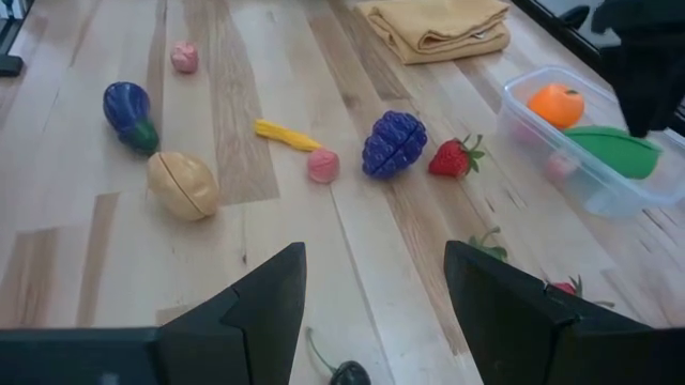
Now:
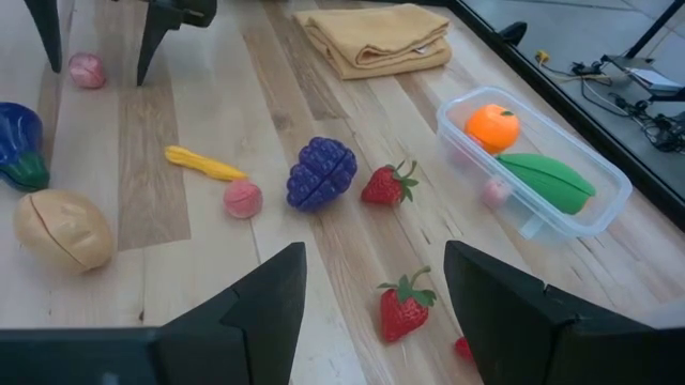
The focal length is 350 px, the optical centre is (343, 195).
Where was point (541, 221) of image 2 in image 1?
[607, 194]
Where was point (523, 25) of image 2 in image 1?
[585, 8]
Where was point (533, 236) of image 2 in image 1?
[599, 211]
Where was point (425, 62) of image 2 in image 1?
[484, 47]
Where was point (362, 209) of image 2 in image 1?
[429, 178]
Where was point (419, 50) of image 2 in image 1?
[478, 36]
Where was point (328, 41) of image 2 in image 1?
[390, 27]
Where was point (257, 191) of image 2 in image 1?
[336, 159]
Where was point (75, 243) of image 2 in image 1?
[195, 192]
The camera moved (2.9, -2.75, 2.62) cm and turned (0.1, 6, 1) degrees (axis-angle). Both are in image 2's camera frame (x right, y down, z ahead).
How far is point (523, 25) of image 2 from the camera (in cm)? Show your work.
In image 1: (585, 8)
Lens distortion: small
Corrected for the turn = (585, 8) rotated by (-0.1, -6, -1) degrees = (531, 17)
Parallax in x = 531 - 523 = 8 px, too small to triangulate
Depth ~ 57.3 cm
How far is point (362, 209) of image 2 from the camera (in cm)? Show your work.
In image 1: (429, 178)
Lens distortion: small
Corrected for the turn = (429, 178) rotated by (-0.1, -6, -1) degrees = (391, 178)
Parallax in y = 178 - 209 = -31 px
Pixels from centre = 178 - 195 = -17 px
Depth = (focal length * move down - pixels from centre * move ahead) / parallax = (350 * (-2.75) - (-17) * 2.62) / (-31) = (-962.5 - (-44.54)) / (-31) = -917.96 / (-31) = 29.6 cm
